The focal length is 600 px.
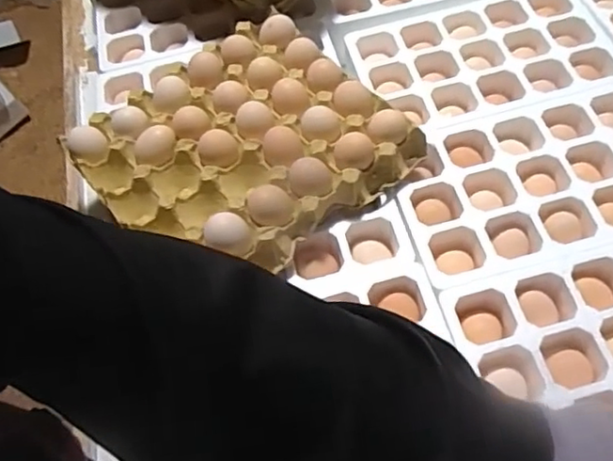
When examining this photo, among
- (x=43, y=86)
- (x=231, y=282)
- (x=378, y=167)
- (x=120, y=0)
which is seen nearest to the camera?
(x=231, y=282)

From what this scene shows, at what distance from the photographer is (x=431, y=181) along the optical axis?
62.0cm

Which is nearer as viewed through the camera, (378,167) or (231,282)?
(231,282)

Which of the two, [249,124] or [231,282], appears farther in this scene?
[249,124]

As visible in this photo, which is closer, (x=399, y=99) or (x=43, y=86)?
(x=399, y=99)

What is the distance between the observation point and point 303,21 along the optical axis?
2.538ft

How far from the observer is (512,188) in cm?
61.3

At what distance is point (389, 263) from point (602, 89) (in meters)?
0.331

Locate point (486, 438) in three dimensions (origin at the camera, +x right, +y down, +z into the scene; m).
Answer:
(0.103, 0.119, 0.339)

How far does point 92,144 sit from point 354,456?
1.516 feet

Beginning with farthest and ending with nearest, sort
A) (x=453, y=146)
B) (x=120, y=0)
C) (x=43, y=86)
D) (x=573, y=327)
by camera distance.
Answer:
(x=43, y=86) → (x=120, y=0) → (x=453, y=146) → (x=573, y=327)

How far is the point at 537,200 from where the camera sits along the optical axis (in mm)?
587

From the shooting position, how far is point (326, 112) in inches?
24.78

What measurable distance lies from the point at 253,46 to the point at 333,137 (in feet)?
0.555

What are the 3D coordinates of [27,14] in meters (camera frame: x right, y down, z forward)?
(-1.145, -0.890, 2.505)

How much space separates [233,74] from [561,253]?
1.337 feet

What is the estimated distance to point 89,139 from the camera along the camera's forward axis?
659 millimetres

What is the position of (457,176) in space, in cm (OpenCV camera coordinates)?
(15.9, -5.7, 61.9)

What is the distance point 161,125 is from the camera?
0.652 meters

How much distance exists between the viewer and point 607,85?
2.166 ft

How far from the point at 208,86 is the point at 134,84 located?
140 millimetres

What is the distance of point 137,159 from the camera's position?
643mm

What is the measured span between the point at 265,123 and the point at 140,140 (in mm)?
134
